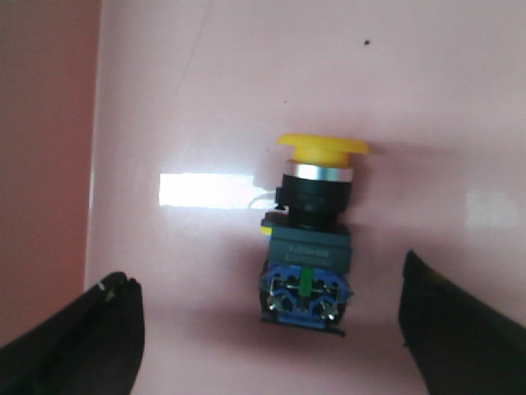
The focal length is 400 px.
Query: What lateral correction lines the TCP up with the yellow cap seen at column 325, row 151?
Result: 2.3 centimeters to the right
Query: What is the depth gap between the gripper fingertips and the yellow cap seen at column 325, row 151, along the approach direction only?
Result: ~6.0 centimeters
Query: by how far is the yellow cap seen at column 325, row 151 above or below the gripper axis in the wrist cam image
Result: 2.7 centimeters up
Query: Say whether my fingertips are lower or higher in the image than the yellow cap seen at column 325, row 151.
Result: lower
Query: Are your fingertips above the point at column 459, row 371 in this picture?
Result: yes
